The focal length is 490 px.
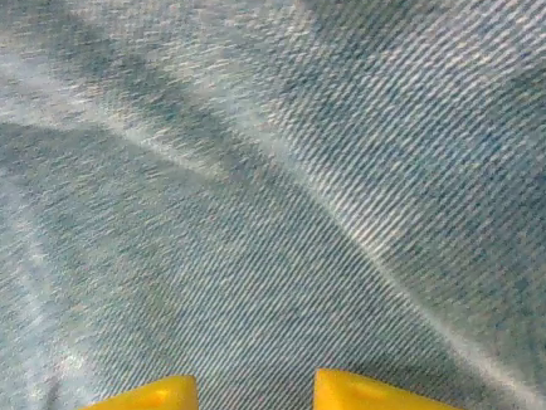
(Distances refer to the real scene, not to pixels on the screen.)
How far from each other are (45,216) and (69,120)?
2.5 centimetres

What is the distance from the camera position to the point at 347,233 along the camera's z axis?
0.095 meters

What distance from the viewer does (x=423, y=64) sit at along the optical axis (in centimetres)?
8.0

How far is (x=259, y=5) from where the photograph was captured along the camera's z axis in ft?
0.275

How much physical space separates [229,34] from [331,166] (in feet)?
0.097

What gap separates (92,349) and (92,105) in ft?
0.200

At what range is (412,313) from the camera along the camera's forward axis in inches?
3.85

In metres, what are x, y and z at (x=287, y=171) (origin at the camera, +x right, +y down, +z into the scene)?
(0.003, -0.006, 0.095)

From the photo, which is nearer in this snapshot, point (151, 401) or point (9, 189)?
point (151, 401)

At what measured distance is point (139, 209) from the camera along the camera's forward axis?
0.107m

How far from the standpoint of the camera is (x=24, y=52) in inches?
3.90

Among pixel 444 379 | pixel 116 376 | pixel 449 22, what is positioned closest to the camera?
pixel 449 22

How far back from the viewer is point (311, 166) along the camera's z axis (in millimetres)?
89

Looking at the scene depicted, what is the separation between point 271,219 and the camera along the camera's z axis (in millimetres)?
99

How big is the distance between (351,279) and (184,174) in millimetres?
40

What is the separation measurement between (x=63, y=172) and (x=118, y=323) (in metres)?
0.038

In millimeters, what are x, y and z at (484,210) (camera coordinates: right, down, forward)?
(36, 1, 84)

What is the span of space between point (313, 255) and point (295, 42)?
0.041 metres

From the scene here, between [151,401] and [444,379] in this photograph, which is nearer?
[151,401]

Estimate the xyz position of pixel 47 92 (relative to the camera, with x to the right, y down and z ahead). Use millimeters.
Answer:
(-48, -24, 103)

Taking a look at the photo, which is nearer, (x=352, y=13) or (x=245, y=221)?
(x=352, y=13)

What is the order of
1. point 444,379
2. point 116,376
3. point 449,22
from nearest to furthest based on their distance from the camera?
point 449,22, point 444,379, point 116,376

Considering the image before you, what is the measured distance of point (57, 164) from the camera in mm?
109
